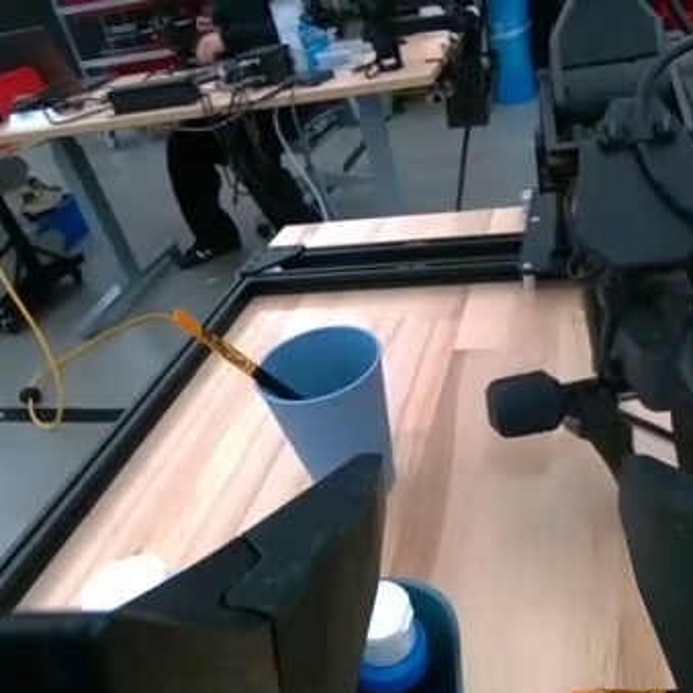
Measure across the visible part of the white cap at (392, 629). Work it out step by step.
Actual size ≈ 3.1 cm
Opposite edges: (385, 665), (401, 587)
Apparent size = √((401 − 385)² + (665 − 587)²) = 80 px
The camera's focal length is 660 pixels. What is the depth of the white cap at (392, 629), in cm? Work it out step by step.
Depth = focal length × actual size ÷ apparent size = 660 × 3.1 ÷ 80 = 25.6 cm
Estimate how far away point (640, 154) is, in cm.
29.0
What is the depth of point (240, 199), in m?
3.067
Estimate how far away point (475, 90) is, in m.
2.101
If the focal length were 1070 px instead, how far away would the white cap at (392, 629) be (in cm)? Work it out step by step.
Depth = focal length × actual size ÷ apparent size = 1070 × 3.1 ÷ 80 = 41.5 cm
